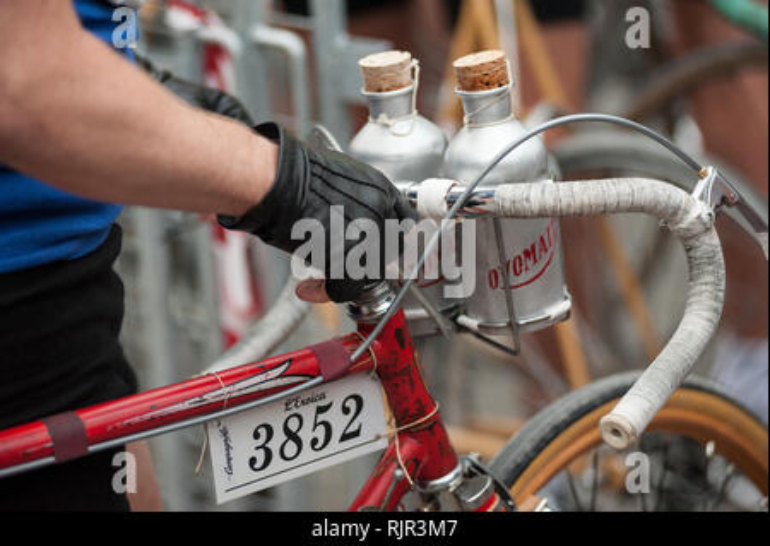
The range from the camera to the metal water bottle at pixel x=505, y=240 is 1.30 m.
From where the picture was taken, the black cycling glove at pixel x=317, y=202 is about 1.19 m away.
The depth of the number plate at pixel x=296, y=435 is 1.30 m.
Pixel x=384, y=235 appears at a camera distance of 1.22 m.
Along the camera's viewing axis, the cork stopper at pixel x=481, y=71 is 1.26 m out.
